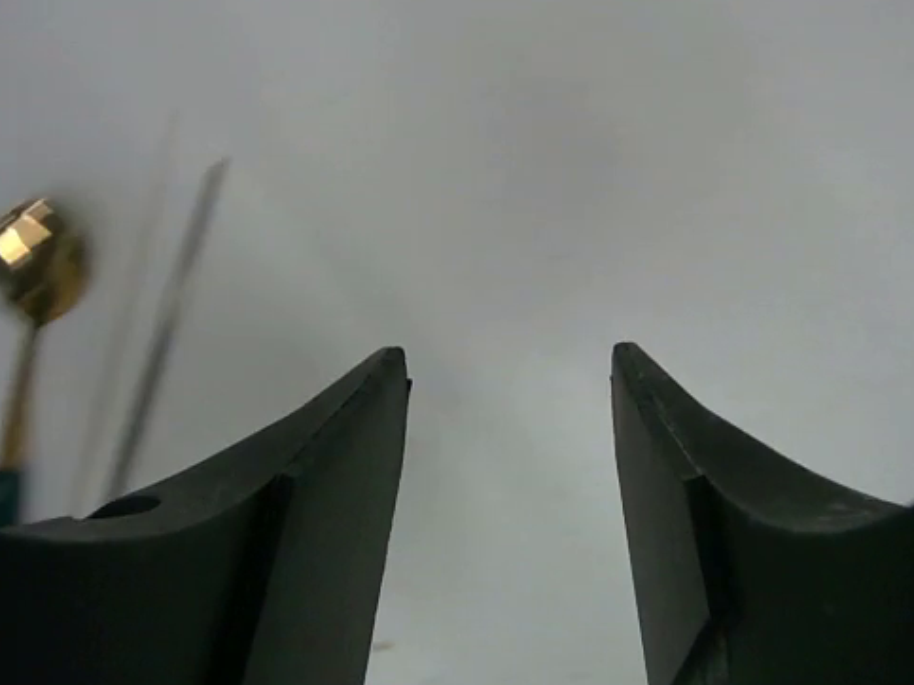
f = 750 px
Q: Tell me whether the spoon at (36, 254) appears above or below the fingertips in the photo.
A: In the photo, the spoon at (36, 254) is above the fingertips.
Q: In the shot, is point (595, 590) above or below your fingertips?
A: In the shot, point (595, 590) is below the fingertips.
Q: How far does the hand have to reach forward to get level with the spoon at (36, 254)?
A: Approximately 4.7 in.
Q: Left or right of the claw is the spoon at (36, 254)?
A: Left, I think.
